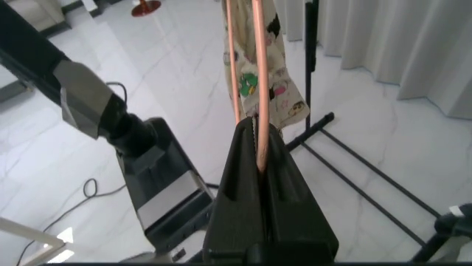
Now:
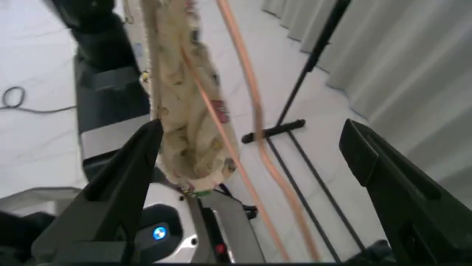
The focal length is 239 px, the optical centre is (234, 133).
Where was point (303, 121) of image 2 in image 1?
[331, 114]
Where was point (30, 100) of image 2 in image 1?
[101, 186]
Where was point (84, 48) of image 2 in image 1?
[120, 147]
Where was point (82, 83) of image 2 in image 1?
[126, 172]
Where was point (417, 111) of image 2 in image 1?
[446, 57]
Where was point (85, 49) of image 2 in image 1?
[121, 148]
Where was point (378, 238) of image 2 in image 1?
[460, 204]
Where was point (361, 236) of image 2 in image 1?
[437, 207]
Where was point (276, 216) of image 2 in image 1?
[337, 215]
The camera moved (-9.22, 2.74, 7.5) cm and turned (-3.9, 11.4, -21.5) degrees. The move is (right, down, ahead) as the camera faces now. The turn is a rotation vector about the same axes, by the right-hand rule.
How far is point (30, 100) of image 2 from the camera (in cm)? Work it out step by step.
Same point in image 1: (101, 186)
Lens distortion: small
With the camera's turn undone = (101, 186) rotated by (3.9, -11.4, 21.5) degrees = (23, 107)
Disparity in x = 23 - 30 = -7 px, too small to triangulate
Depth by eye ≈ 115.5 cm
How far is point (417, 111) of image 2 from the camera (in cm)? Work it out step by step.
Same point in image 1: (446, 57)
Lens distortion: too large to triangulate
Depth by eye ≈ 120.9 cm
